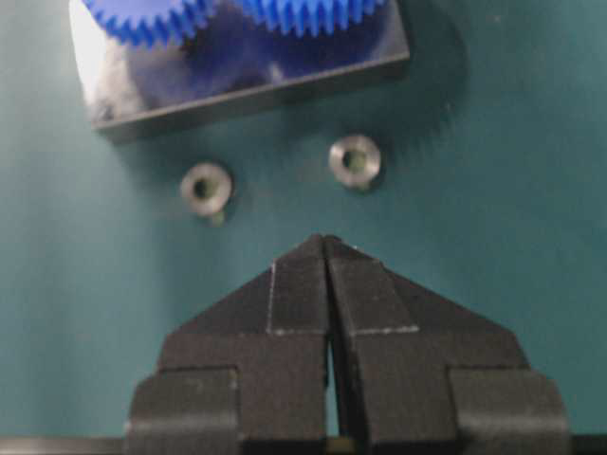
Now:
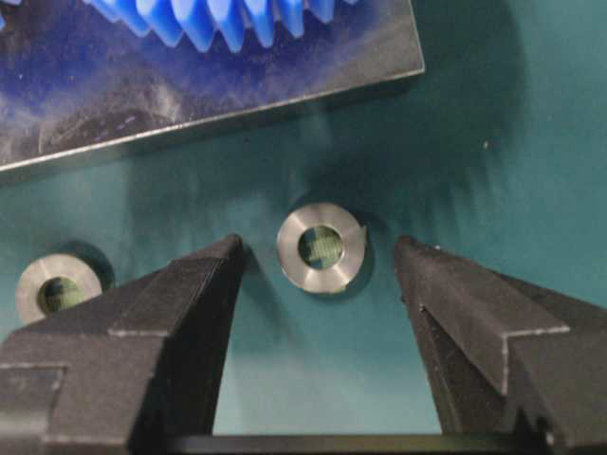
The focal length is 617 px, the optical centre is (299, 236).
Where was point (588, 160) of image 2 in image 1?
[510, 112]
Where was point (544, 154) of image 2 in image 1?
[485, 109]
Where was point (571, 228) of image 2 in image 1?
[502, 151]
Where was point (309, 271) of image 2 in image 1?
[348, 175]
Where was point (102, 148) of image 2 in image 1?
[237, 96]
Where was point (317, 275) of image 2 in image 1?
[352, 177]
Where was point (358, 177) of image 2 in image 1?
[376, 123]
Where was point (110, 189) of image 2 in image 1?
[234, 129]
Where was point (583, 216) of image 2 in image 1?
[509, 144]
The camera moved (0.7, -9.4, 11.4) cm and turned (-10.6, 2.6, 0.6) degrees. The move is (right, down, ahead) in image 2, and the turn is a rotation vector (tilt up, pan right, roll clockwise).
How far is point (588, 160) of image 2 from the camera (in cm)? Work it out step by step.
Match in image 1: (510, 112)
Lens distortion: small
With the camera's turn undone = (510, 112) rotated by (10.6, -2.6, -0.6) degrees = (488, -12)
Shift in y = -12 - 160 = -172 px
Pixels from centre = -12 - 236 = -248 px
Depth = (focal length * move down - pixels from centre * move ahead) / shift = (617 * (-9.4) - (-248) * 11.4) / (-172) = (-5799.8 - (-2827.2)) / (-172) = -2972.6 / (-172) = 17.3 cm
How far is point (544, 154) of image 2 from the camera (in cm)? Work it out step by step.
Match in image 1: (485, 109)
Lens distortion: small
With the camera's turn undone = (485, 109) rotated by (10.6, -2.6, -0.6) degrees = (463, -16)
Shift in y = -16 - 154 = -170 px
Pixels from centre = -16 - 236 = -252 px
Depth = (focal length * move down - pixels from centre * move ahead) / shift = (617 * (-9.4) - (-252) * 11.4) / (-170) = (-5799.8 - (-2872.8)) / (-170) = -2927 / (-170) = 17.2 cm
